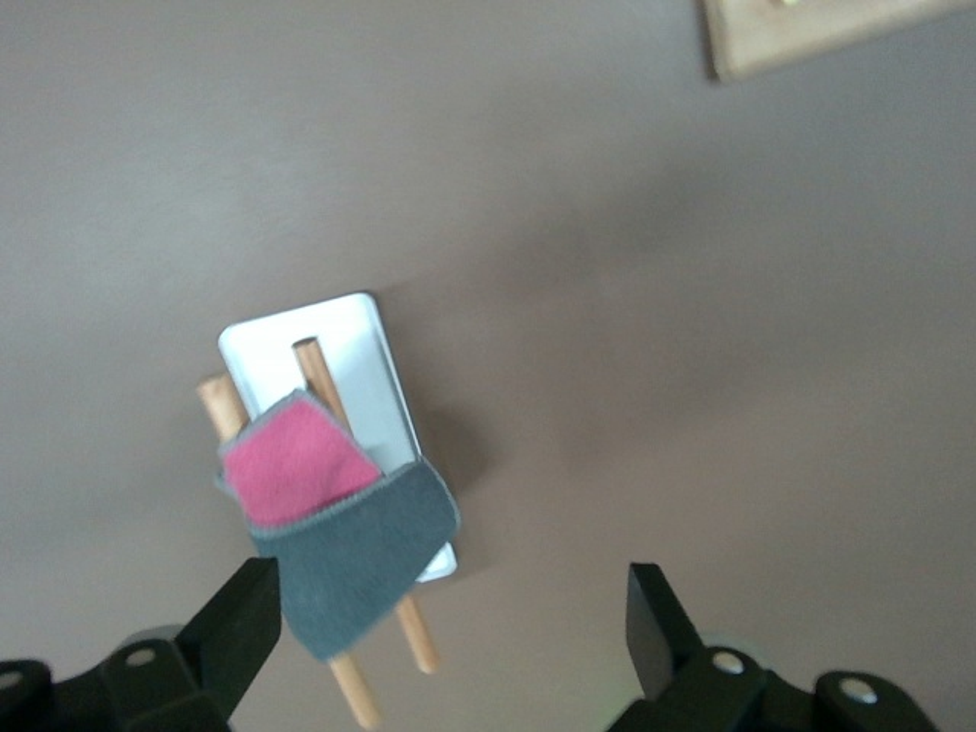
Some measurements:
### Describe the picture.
A folded pink and grey-blue cloth and two wooden sticks lie on a white rectangular object on a plain surface, with black gripper fingers at the bottom and the corner of a pale wooden-looking object at the top right.

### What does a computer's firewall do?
Filters network traffic

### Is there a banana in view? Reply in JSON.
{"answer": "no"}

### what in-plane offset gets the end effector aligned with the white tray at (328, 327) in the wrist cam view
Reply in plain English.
102 mm to the left and 72 mm up should do it.

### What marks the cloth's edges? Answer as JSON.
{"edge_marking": "grey stitching"}

